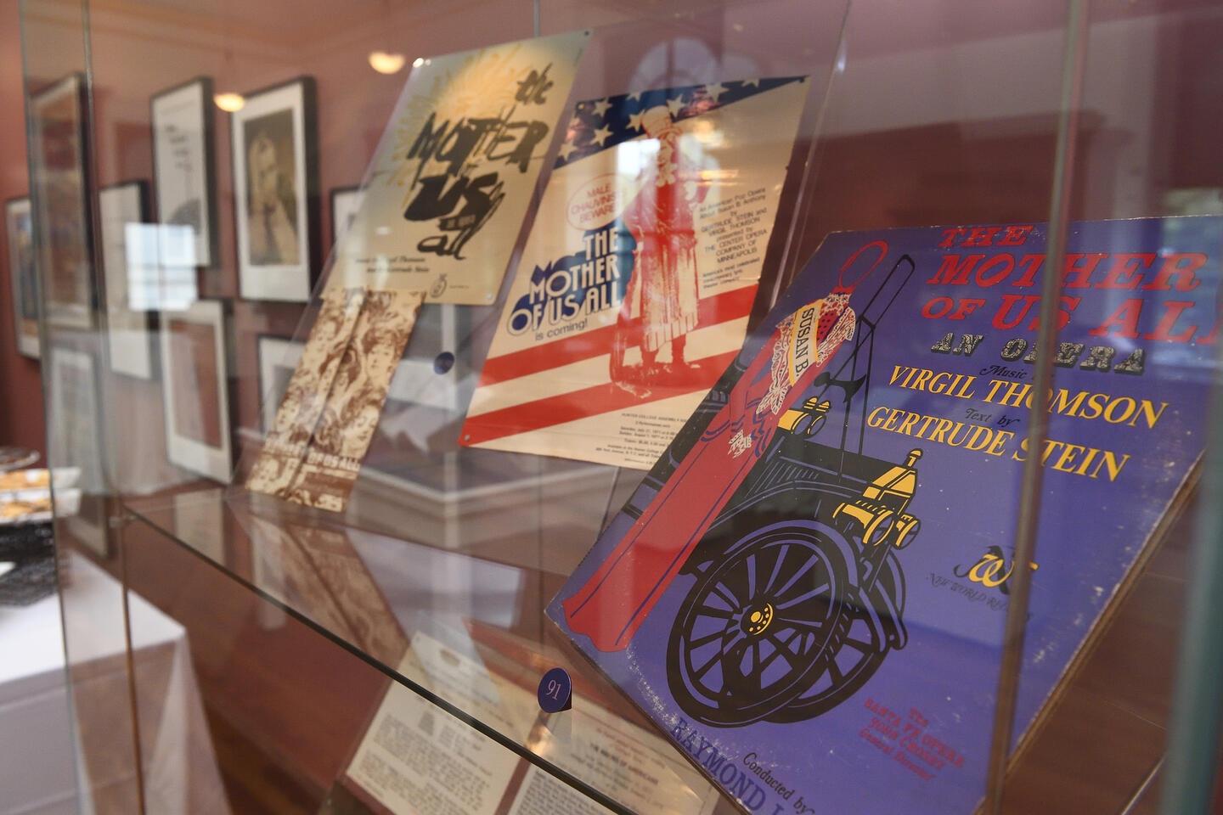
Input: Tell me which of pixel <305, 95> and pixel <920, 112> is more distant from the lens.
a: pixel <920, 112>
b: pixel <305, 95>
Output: b
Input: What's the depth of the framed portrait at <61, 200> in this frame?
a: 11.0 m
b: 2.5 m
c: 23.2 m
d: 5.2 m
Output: b
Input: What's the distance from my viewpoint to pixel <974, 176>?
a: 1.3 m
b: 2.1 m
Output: a
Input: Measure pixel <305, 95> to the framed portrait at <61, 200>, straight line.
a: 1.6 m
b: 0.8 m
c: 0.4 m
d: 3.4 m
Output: b
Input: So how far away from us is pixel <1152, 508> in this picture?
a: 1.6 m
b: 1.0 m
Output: b
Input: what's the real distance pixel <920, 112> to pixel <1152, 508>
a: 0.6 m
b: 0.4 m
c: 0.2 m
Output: a
